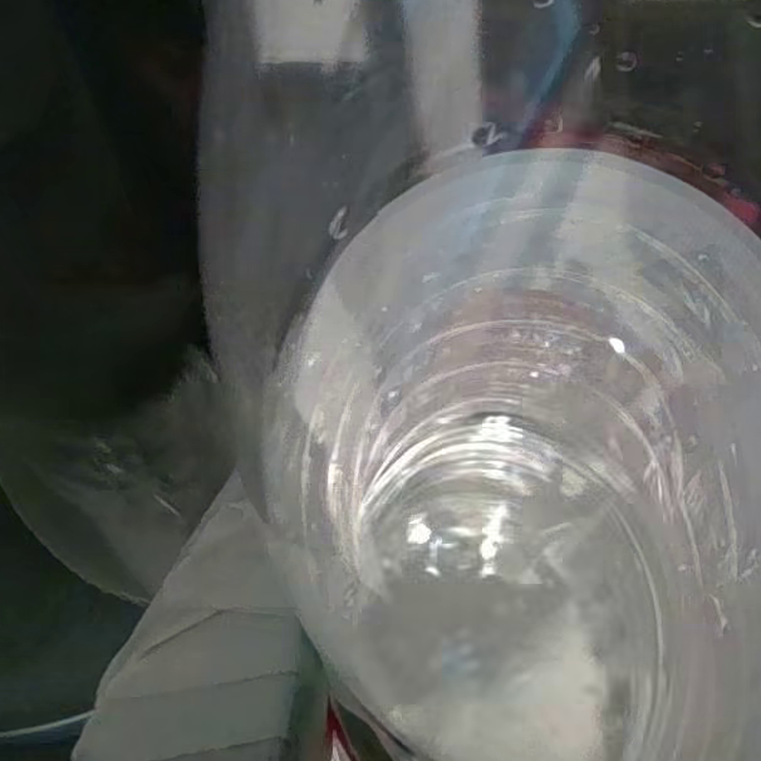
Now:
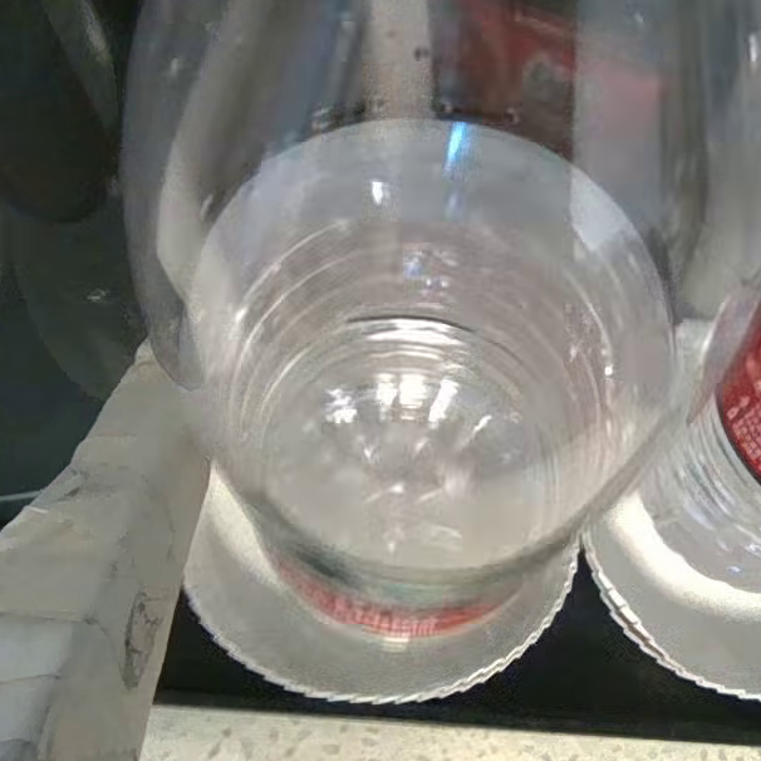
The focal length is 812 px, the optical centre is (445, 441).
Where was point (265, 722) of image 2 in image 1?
out of view
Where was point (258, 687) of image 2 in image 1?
out of view
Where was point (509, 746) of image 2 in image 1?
out of view
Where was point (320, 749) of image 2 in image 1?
out of view
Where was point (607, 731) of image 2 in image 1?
out of view
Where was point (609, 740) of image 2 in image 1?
out of view
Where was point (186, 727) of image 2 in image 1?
out of view
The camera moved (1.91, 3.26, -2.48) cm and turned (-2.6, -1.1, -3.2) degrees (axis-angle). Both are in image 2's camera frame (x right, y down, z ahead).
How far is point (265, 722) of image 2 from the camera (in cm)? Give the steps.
Match in image 1: out of view, so can't triangulate
Depth by eye ≈ 19.3 cm
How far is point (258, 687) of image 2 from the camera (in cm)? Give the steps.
Match in image 1: out of view, so can't triangulate
Depth by eye ≈ 19.2 cm
